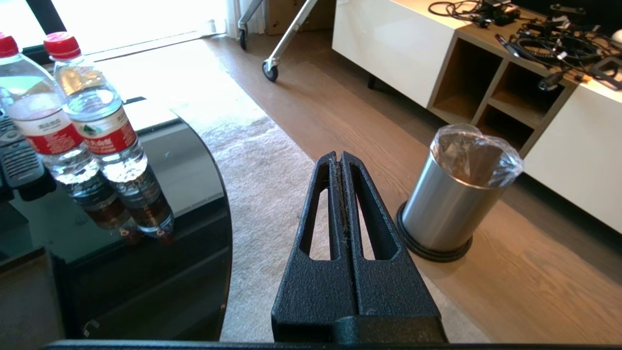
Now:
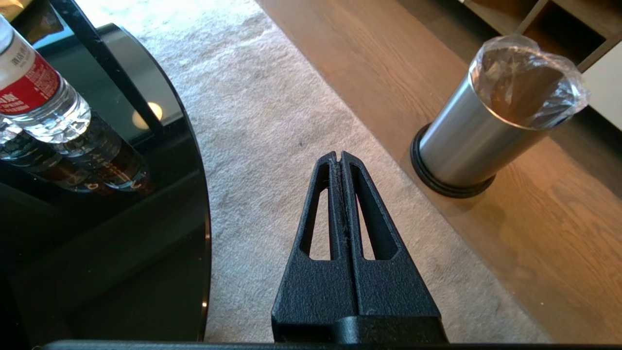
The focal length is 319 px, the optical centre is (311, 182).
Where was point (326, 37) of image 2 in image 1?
[319, 134]
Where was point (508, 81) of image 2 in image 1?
[464, 158]
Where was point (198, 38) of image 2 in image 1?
[213, 135]
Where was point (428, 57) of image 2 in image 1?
[404, 149]
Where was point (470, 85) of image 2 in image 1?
[433, 160]
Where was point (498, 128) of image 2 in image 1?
[462, 191]
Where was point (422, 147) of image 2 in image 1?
[404, 217]
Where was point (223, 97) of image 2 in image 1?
[232, 179]
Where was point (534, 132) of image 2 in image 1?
[489, 191]
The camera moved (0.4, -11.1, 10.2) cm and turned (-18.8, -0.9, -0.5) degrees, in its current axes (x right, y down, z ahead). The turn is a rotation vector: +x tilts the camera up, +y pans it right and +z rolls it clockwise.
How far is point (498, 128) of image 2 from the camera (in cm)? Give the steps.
Same point in image 1: (462, 191)
Lens distortion: small
Without the rotation = (462, 191) rotated by (18.8, 0.9, 0.5) degrees = (476, 84)
Disparity in y = 84 - 128 = -44 px
Pixels from centre = 84 - 182 = -98 px
Depth = (focal length * move down - pixels from centre * move ahead) / disparity = (319 * (-11.1) - (-98) * 10.2) / (-44) = (-3540.9 - (-999.6)) / (-44) = -2541.3 / (-44) = 57.8 cm
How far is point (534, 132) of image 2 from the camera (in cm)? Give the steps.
Same point in image 1: (489, 191)
Lens distortion: small
Without the rotation = (489, 191) rotated by (18.8, 0.9, 0.5) degrees = (504, 85)
Disparity in y = 85 - 132 = -47 px
Pixels from centre = 85 - 182 = -97 px
Depth = (focal length * move down - pixels from centre * move ahead) / disparity = (319 * (-11.1) - (-97) * 10.2) / (-47) = (-3540.9 - (-989.4)) / (-47) = -2551.5 / (-47) = 54.3 cm
